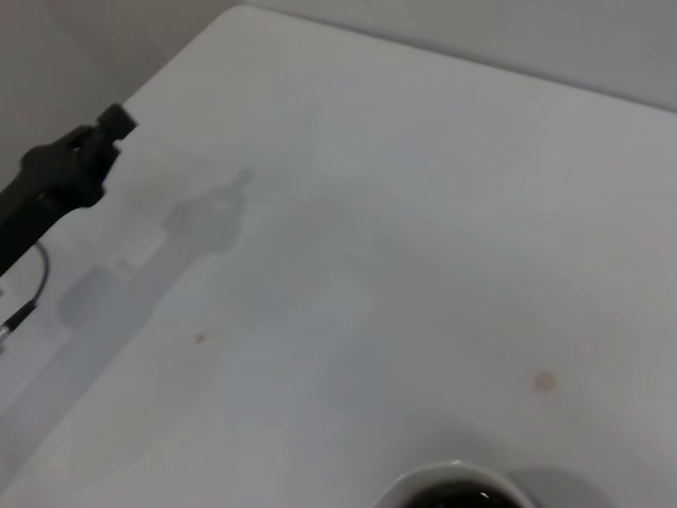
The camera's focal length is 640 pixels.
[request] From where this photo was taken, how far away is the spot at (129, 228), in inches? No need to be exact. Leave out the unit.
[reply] 23
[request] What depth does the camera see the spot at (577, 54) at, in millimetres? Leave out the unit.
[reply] 447
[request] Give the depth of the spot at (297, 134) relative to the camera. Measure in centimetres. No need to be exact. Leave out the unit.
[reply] 57
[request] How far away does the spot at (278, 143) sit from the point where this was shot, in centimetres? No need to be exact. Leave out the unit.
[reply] 58
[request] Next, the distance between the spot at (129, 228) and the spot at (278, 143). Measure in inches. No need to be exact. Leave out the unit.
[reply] 6
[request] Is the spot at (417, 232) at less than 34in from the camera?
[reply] Yes.
